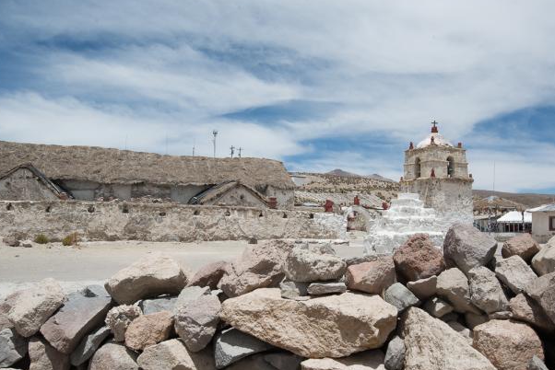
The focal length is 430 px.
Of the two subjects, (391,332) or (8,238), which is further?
(8,238)

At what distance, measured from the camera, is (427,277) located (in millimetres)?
3726

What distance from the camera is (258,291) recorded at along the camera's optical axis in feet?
12.6

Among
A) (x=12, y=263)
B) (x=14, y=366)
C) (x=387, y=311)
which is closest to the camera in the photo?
(x=387, y=311)

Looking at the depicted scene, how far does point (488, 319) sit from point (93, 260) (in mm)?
11369

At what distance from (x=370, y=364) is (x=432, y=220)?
24.2 feet

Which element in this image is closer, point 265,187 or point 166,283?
point 166,283

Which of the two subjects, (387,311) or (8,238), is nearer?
(387,311)

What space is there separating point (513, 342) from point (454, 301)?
0.56 metres

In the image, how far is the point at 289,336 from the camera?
3.47 m

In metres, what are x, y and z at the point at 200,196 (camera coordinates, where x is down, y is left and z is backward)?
(0.69, 4.52, -25.31)

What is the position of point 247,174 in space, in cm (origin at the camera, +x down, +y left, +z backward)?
(-67, 193, -2790)

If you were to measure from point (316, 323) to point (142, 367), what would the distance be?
159cm

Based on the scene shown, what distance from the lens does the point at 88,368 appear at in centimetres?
401

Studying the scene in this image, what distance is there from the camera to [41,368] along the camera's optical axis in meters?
3.91

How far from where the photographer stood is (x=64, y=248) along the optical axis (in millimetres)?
14897

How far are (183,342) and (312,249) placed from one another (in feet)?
4.65

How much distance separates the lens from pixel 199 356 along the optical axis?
3.70m

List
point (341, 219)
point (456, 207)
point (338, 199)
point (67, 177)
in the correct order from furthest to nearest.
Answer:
point (338, 199) > point (456, 207) > point (67, 177) > point (341, 219)

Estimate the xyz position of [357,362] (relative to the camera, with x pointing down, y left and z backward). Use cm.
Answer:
(140, -63, -337)

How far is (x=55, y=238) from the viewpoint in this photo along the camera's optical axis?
1592 cm

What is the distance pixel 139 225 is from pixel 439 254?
14.7m

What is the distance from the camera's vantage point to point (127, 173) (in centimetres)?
2501
